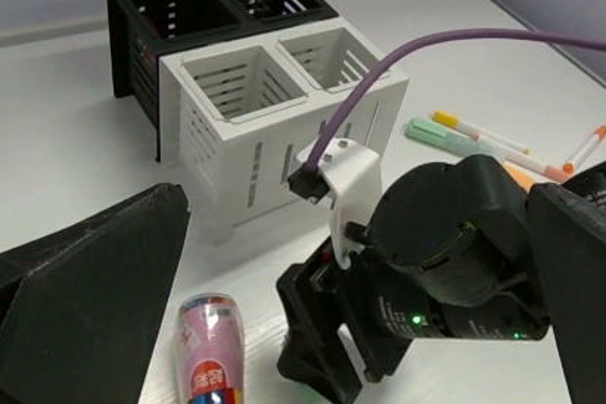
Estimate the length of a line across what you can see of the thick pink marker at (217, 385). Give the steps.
Actual size ~ 4.1 cm
Edge pixels: (178, 387), (242, 384)
Size in pixels = sqrt((242 - 178)**2 + (387 - 384)**2) = 64 px
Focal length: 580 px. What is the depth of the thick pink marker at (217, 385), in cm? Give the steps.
Distance from the camera = focal length * actual size / size in pixels = 580 * 4.1 / 64 = 37.2 cm
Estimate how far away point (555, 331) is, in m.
0.130
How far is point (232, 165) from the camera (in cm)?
44.1
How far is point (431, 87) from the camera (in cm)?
74.5
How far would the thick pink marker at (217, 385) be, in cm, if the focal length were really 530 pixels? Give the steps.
Distance from the camera = focal length * actual size / size in pixels = 530 * 4.1 / 64 = 34.0 cm
